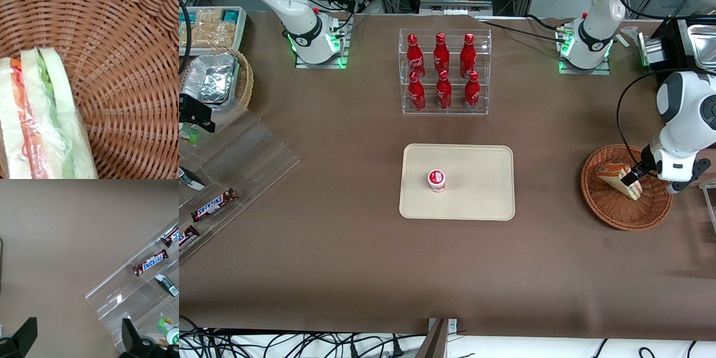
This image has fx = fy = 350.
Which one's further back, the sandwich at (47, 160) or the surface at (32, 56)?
the surface at (32, 56)
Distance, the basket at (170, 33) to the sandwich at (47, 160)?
142 millimeters
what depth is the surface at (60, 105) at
226 millimeters
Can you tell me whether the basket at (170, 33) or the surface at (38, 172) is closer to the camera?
the surface at (38, 172)
